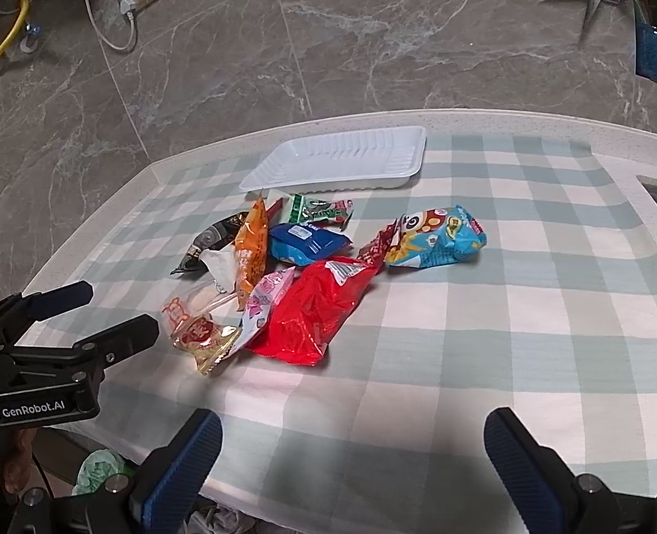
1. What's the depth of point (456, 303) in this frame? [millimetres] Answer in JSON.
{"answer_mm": 267}
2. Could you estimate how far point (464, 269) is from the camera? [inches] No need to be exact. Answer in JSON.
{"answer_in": 12}
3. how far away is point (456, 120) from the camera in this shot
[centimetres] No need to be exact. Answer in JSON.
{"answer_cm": 53}
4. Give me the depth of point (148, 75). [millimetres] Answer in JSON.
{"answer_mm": 625}
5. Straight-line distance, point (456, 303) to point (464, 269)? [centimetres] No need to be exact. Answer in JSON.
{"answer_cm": 5}
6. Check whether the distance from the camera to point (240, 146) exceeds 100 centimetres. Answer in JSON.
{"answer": false}
